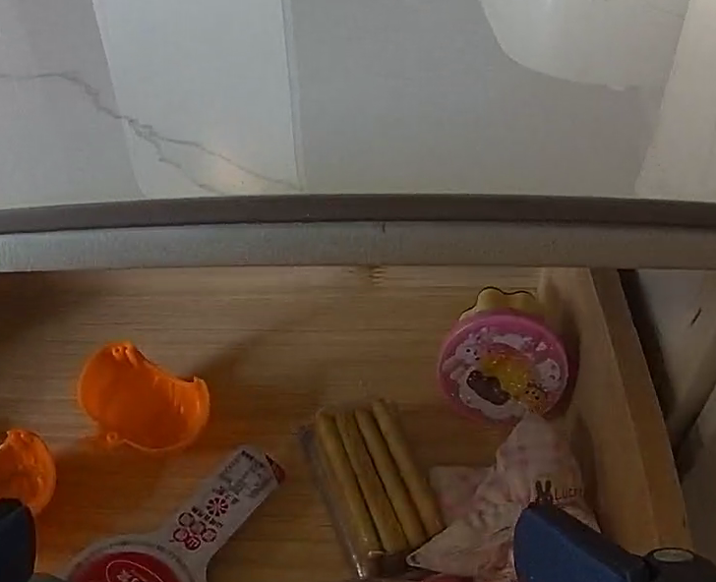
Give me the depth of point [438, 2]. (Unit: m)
roughly 0.228 meters
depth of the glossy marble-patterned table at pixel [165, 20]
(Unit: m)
roughly 0.223 meters
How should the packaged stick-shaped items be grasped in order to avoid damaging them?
Gently, with light pressure
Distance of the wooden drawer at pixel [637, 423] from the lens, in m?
roughly 0.237 meters
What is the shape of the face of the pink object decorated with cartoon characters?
Round
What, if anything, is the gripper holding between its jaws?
Nothing is visibly held
